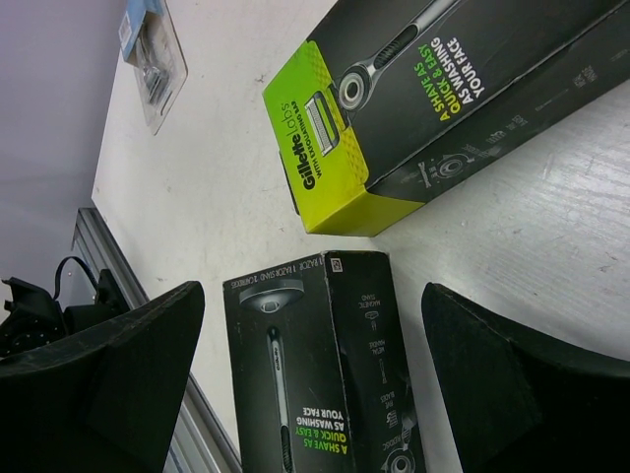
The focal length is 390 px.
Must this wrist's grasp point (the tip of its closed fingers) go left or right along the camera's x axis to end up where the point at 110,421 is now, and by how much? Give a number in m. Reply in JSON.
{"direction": "left", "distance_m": 0.041}

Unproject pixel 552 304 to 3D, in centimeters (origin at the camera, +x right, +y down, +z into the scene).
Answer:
(10.3, 3.0, 16.6)

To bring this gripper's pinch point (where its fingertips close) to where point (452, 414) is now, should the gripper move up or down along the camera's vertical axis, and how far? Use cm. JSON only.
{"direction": "down", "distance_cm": 3.5}

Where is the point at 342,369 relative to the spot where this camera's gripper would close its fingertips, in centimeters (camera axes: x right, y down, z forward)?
(1.6, 4.3, 3.1)

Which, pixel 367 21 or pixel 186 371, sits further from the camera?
pixel 367 21

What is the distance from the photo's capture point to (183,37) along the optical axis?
1.434ft

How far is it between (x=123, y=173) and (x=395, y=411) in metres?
0.513

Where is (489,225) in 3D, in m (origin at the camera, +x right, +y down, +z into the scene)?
(0.085, -0.005, 0.186)

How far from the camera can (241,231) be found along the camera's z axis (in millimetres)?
337

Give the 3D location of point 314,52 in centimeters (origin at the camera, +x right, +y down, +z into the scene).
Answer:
(0.1, -9.5, 20.1)

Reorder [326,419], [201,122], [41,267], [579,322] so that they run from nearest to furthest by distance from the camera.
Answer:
1. [579,322]
2. [326,419]
3. [201,122]
4. [41,267]

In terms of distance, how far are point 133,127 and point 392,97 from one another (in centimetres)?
47.4

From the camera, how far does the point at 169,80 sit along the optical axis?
0.451 metres

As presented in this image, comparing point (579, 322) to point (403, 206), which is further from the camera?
point (403, 206)

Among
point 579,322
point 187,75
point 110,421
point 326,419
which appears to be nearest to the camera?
point 110,421

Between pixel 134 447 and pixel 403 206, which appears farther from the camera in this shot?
pixel 403 206

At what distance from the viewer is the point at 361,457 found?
173 mm

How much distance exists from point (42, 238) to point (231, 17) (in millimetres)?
578

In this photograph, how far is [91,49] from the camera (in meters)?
0.606

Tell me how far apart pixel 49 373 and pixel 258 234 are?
10.04 inches

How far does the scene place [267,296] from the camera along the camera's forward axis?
22.0 centimetres

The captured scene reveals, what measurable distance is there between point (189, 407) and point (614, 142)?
1.330 ft

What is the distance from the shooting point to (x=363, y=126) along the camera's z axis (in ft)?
0.579

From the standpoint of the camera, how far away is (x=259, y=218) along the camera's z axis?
31.8 centimetres

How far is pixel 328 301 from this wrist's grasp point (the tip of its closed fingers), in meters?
0.041

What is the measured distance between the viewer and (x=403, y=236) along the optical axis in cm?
22.1

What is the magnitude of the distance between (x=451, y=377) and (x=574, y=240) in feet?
0.299
